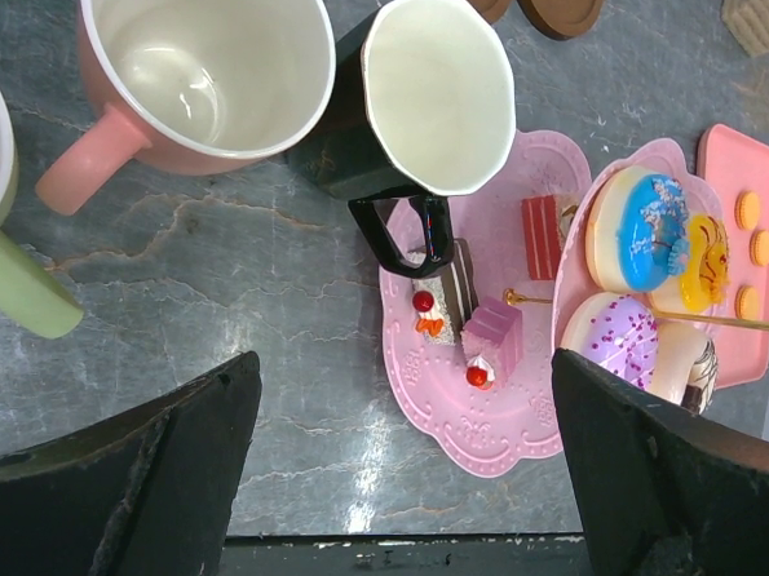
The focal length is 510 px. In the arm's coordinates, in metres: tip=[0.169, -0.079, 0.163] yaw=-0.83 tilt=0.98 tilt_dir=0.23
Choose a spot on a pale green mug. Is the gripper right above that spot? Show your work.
Pale green mug: at (25, 292)
Going straight down, the gripper lands at: (237, 323)
Offset right in the picture ≈ -0.090 m
Offset up in the picture ≈ 0.023 m
Picture right, in the arm's axes = (cos(yaw), sin(yaw)) = (cos(-0.83), sin(-0.83)) = (0.675, -0.738)
Picture up, in the arm's axes = (-sin(yaw), cos(yaw)) = (0.738, 0.675)
Move = offset right * picture right + offset up * picture up = -0.090 * (0.675, -0.738) + 0.023 * (0.738, 0.675) = (-0.044, 0.082) m
Target = tip + move = (0.169, -0.079) + (-0.044, 0.082) = (0.125, 0.003) m
Distance to move = sqrt((-0.044)^2 + 0.082^2) = 0.093 m
Lined up (within 0.02 m)? 0.093 >= 0.02, so no
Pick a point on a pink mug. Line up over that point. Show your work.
Pink mug: at (206, 79)
Going straight down, the gripper lands at: (237, 323)
Offset right in the picture ≈ -0.016 m
Offset up in the picture ≈ 0.125 m
Picture right, in the arm's axes = (cos(yaw), sin(yaw)) = (cos(-0.83), sin(-0.83)) = (0.675, -0.738)
Picture up, in the arm's axes = (-sin(yaw), cos(yaw)) = (0.738, 0.675)
Move = offset right * picture right + offset up * picture up = -0.016 * (0.675, -0.738) + 0.125 * (0.738, 0.675) = (0.081, 0.096) m
Target = tip + move = (0.169, -0.079) + (0.081, 0.096) = (0.250, 0.017) m
Distance to move = sqrt(0.081^2 + 0.096^2) = 0.126 m
Already lined up (within 0.02 m)? 0.126 >= 0.02, so no
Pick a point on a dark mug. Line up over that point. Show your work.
Dark mug: at (416, 127)
Going straight down, the gripper lands at: (237, 323)
Offset right in the picture ≈ 0.080 m
Offset up in the picture ≈ 0.105 m
Picture right, in the arm's axes = (cos(yaw), sin(yaw)) = (cos(-0.83), sin(-0.83)) = (0.675, -0.738)
Picture up, in the arm's axes = (-sin(yaw), cos(yaw)) = (0.738, 0.675)
Move = offset right * picture right + offset up * picture up = 0.080 * (0.675, -0.738) + 0.105 * (0.738, 0.675) = (0.131, 0.012) m
Target = tip + move = (0.169, -0.079) + (0.131, 0.012) = (0.300, -0.067) m
Distance to move = sqrt(0.131^2 + 0.012^2) = 0.132 m
Already lined up (within 0.02 m)? 0.132 >= 0.02, so no
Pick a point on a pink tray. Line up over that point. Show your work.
Pink tray: at (487, 430)
Going straight down, the gripper lands at: (237, 323)
Offset right in the picture ≈ 0.183 m
Offset up in the picture ≈ -0.093 m
Picture right, in the arm's axes = (cos(yaw), sin(yaw)) = (cos(-0.83), sin(-0.83)) = (0.675, -0.738)
Picture up, in the arm's axes = (-sin(yaw), cos(yaw)) = (0.738, 0.675)
Move = offset right * picture right + offset up * picture up = 0.183 * (0.675, -0.738) + (-0.093) * (0.738, 0.675) = (0.055, -0.198) m
Target = tip + move = (0.169, -0.079) + (0.055, -0.198) = (0.224, -0.277) m
Distance to move = sqrt(0.055^2 + (-0.198)^2) = 0.205 m
Already lined up (within 0.02 m)? 0.205 >= 0.02, so no
